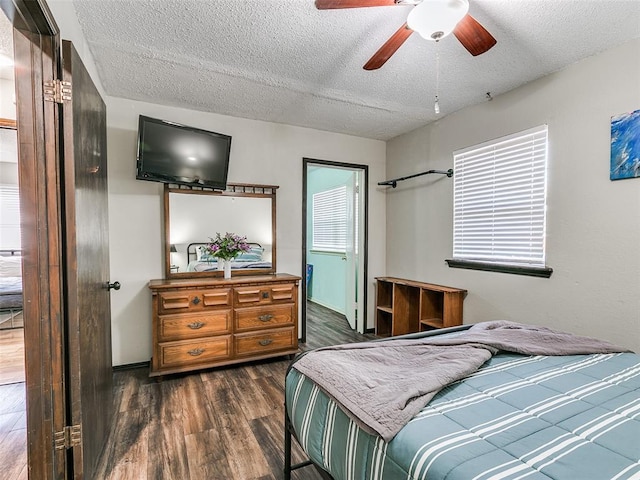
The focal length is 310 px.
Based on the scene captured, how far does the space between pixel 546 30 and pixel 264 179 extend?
2.71m

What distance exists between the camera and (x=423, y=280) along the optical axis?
12.1 feet

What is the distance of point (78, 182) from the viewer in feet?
4.74

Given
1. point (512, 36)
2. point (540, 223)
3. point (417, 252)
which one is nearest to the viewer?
point (512, 36)

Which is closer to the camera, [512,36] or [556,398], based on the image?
[556,398]

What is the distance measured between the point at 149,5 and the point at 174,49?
16.7 inches

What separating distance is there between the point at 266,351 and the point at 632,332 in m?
2.86

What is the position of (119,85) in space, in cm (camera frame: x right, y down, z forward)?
(-175, -135, 274)

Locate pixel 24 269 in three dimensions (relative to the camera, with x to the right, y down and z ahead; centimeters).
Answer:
(-118, 12, 126)

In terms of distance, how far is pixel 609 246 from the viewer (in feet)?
7.07

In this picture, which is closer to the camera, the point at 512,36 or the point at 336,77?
the point at 512,36

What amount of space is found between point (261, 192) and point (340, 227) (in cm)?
196

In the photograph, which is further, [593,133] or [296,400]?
[593,133]

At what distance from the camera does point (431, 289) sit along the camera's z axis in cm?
332

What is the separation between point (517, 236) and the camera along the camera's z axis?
2.73 m

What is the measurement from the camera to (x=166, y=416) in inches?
88.9

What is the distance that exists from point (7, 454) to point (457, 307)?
11.6 feet

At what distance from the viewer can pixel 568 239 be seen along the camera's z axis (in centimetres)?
238

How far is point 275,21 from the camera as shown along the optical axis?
1.91 meters

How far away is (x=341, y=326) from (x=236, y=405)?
2.32m

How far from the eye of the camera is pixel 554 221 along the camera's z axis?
8.08 feet

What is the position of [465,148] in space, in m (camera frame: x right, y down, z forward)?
(1.48, -0.93, 3.19)

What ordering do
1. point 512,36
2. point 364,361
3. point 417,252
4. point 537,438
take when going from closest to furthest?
1. point 537,438
2. point 364,361
3. point 512,36
4. point 417,252
